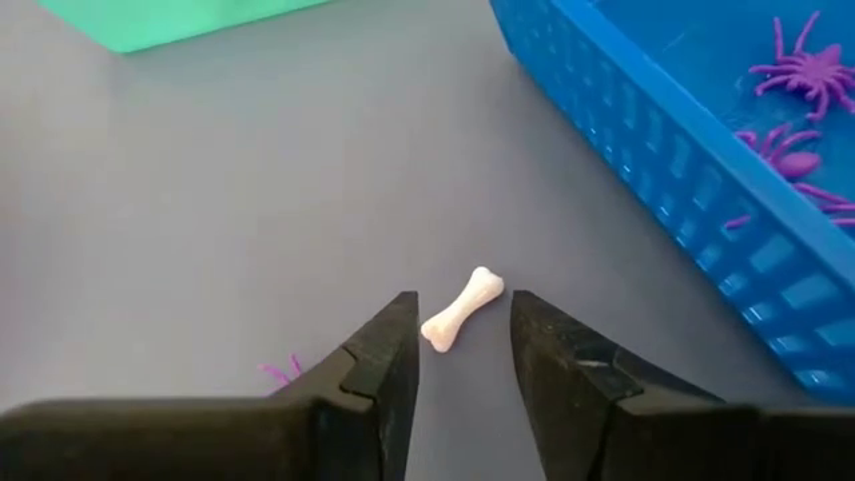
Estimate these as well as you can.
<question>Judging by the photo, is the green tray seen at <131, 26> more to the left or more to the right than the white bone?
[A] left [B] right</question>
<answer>A</answer>
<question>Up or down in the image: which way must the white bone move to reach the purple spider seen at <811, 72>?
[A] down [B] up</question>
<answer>B</answer>
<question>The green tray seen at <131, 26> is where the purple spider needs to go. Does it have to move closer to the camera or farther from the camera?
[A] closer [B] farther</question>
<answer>B</answer>
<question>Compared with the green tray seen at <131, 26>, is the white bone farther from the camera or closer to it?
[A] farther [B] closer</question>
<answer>B</answer>
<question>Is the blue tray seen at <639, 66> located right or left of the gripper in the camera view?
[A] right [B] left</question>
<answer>A</answer>
